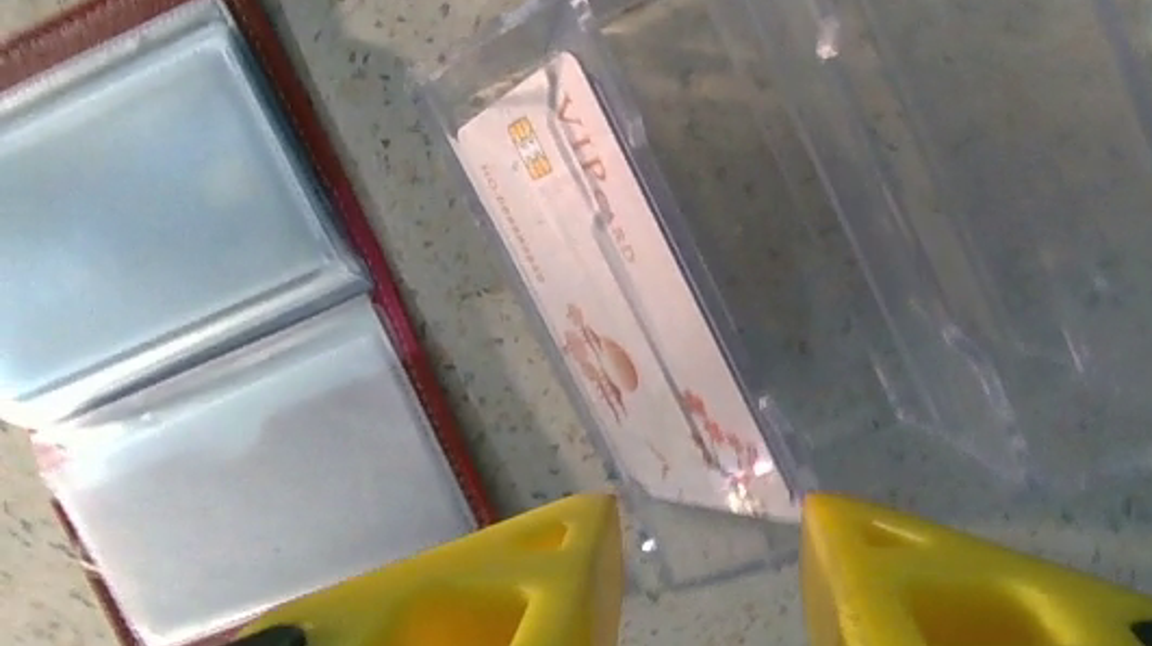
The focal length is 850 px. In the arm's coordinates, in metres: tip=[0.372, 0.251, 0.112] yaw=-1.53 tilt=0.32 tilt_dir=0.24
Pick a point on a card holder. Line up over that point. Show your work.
Card holder: pixel (196, 321)
Spot straight below the gripper: (727, 381)
Offset right in the image ≈ -0.121 m
Offset up in the image ≈ -0.001 m
Image right, in the arm's axes = (cos(yaw), sin(yaw)) = (cos(-1.53), sin(-1.53)) = (0.041, -0.999)
Image up, in the arm's axes = (-sin(yaw), cos(yaw)) = (0.999, 0.041)
Move = offset right × image right + offset up × image up = -0.121 × (0.041, -0.999) + (-0.001) × (0.999, 0.041) = (-0.006, 0.121) m
New position = tip + move = (0.372, 0.251) + (-0.006, 0.121) = (0.366, 0.372) m
Length of the move = √((-0.006)² + 0.121²) = 0.121 m
Lined up already (within 0.02 m)? 0.121 ≥ 0.02, so no
